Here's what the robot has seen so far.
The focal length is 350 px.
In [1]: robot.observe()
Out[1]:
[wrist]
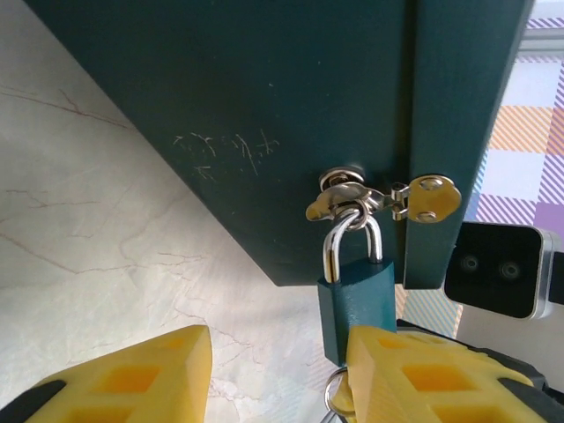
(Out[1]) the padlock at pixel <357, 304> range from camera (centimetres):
9.5
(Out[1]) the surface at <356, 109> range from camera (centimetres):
7.2
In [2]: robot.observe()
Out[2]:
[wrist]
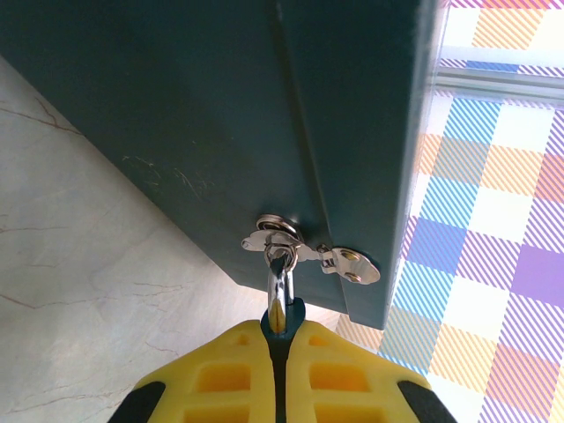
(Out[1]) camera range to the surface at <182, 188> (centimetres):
15.0
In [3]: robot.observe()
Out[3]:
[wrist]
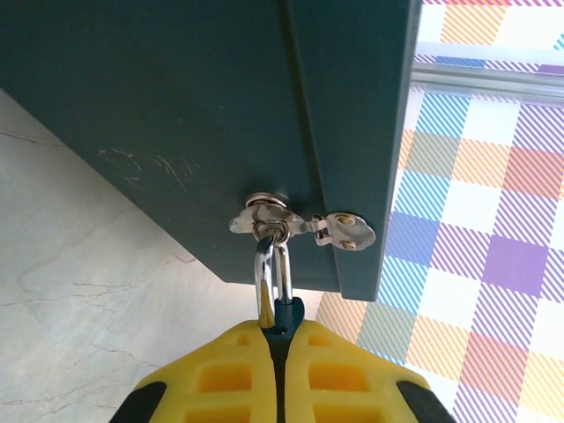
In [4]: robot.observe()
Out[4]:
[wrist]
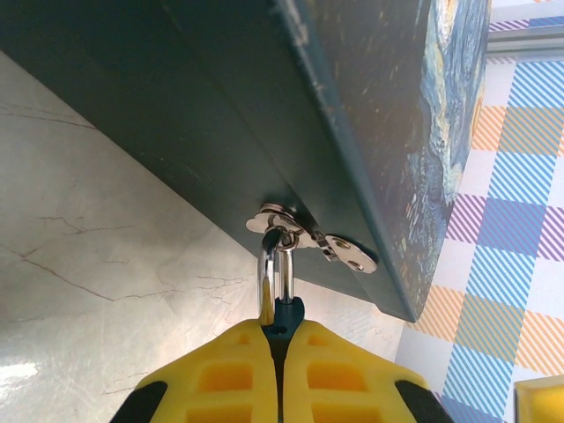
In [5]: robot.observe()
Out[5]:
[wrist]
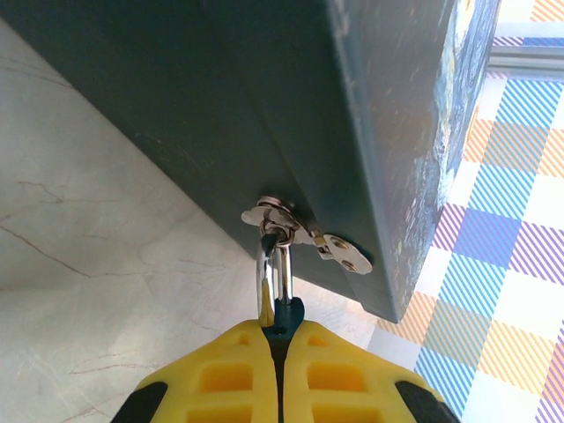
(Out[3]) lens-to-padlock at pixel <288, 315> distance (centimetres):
8.8
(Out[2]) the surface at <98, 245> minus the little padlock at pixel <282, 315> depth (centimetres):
2.3
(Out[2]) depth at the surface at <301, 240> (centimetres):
9.5
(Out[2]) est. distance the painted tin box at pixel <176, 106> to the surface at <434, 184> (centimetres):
70.1
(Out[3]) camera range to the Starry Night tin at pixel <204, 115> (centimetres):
7.0
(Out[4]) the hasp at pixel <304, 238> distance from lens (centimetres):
9.5
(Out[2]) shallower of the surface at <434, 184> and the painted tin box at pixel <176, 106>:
painted tin box at pixel <176, 106>
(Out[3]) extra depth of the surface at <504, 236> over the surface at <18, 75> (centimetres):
54.2
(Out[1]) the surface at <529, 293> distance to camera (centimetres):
14.9
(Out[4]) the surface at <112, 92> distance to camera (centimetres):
6.7
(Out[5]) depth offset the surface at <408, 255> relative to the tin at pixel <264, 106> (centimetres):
5.8
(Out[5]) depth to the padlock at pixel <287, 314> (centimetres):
8.8
